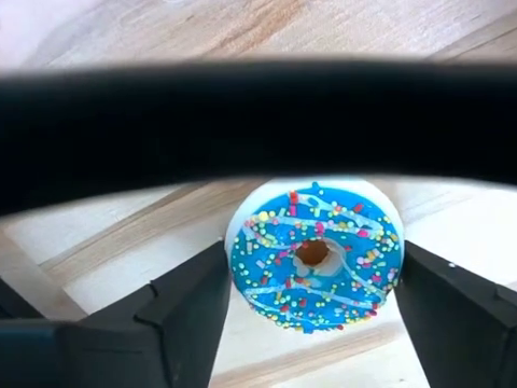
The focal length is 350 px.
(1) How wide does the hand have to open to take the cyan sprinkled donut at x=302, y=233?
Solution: 5 centimetres
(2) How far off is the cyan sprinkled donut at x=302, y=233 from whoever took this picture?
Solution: 9 centimetres
